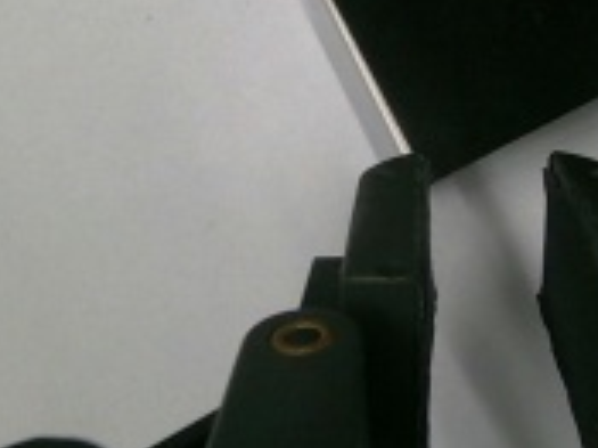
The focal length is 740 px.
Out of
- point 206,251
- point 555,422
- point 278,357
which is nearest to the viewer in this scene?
point 278,357

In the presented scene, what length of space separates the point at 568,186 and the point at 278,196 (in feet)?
0.191

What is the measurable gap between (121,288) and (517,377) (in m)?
0.070

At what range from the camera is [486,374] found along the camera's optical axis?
11.7cm

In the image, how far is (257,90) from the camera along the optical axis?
0.136 m

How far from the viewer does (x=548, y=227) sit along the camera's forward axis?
9.3cm

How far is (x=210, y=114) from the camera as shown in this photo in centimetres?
13.8

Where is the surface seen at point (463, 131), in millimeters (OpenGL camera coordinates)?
(28, 16, -122)

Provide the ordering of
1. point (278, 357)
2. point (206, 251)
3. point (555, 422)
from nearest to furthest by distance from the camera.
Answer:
point (278, 357) < point (555, 422) < point (206, 251)

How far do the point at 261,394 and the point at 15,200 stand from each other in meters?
0.098

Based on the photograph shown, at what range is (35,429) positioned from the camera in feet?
0.457

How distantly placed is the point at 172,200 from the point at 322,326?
0.071 m

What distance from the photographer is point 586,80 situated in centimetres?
11.7

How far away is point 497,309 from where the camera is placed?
11.8cm

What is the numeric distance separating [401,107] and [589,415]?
6.6 cm

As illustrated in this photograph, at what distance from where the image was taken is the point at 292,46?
0.135 m

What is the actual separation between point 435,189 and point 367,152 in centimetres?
1.4

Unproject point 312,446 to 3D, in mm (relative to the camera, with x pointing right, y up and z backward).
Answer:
(1, -16, -57)

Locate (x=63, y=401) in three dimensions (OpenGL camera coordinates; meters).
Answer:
(-0.039, -0.030, -0.138)

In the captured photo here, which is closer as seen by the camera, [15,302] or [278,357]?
[278,357]

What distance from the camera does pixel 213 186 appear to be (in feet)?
0.446

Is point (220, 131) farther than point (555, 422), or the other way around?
point (220, 131)
